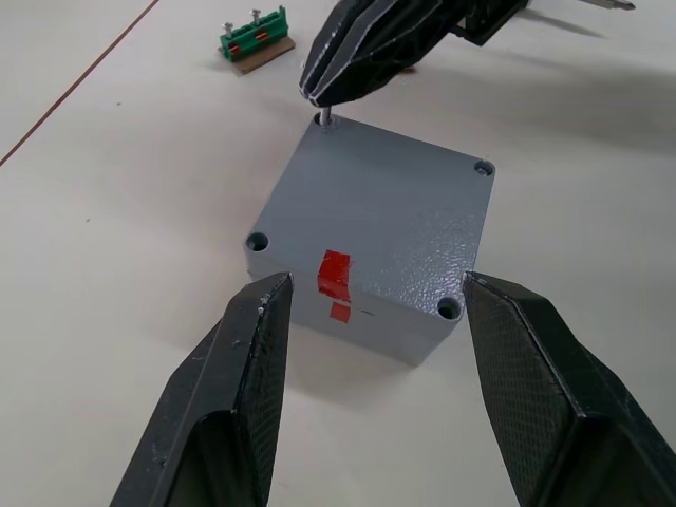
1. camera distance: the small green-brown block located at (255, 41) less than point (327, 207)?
No.
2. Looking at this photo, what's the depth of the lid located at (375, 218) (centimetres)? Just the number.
14.8
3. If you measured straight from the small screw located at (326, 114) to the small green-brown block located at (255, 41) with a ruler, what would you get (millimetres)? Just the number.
133
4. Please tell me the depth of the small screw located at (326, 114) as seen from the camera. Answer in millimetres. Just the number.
163
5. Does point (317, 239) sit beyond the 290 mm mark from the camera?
No.
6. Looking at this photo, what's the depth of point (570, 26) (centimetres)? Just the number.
30.6
